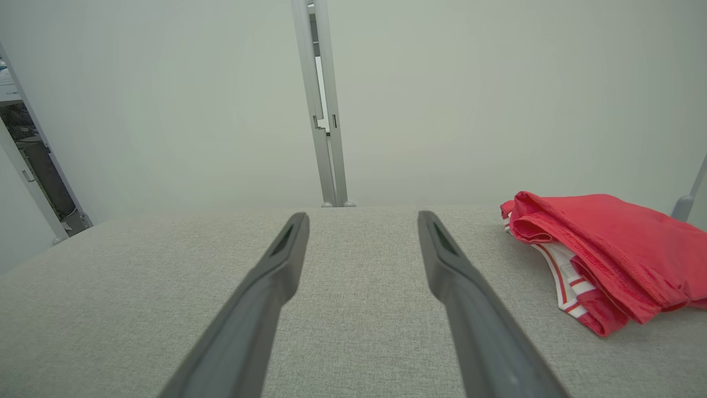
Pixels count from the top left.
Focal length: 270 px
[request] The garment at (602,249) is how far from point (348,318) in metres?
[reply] About 0.25 m.
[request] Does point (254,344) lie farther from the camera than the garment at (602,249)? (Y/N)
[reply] N.
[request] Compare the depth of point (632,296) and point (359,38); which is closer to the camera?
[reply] Point (632,296).
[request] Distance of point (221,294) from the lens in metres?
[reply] About 0.32 m.
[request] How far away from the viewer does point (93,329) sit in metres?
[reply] About 0.29 m.
